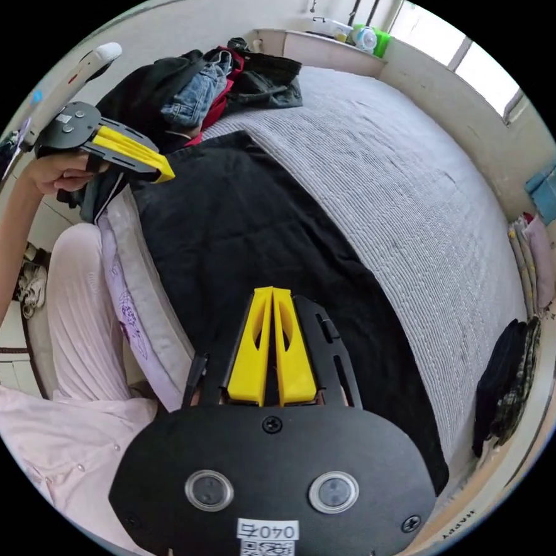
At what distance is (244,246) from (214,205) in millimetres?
88

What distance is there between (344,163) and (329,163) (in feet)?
0.140

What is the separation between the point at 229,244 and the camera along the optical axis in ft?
0.795

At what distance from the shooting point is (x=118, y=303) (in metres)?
0.217

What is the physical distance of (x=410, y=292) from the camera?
10.85 inches

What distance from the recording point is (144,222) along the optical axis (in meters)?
0.236

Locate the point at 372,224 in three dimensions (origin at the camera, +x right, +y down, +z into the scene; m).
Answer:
(0.179, -0.103, 0.300)

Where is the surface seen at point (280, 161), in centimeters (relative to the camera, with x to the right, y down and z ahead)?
(0.5, -23.3, 30.8)

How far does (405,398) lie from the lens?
0.678 ft

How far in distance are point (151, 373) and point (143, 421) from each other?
0.225 metres

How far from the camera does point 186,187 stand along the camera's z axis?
0.261 m

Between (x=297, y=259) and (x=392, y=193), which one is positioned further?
(x=392, y=193)

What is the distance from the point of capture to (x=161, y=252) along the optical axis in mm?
230

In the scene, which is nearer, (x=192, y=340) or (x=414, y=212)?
(x=192, y=340)

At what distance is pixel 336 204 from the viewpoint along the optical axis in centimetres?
29.5

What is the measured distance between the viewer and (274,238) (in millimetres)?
251

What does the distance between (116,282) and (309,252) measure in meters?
0.328

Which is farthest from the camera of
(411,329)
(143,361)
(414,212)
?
(414,212)

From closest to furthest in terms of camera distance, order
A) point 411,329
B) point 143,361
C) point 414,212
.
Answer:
1. point 143,361
2. point 411,329
3. point 414,212

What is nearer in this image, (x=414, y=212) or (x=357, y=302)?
(x=357, y=302)

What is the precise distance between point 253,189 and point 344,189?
0.181 meters

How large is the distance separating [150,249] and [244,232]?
154 mm

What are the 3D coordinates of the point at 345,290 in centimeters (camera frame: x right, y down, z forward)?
(9.5, 1.8, 23.7)
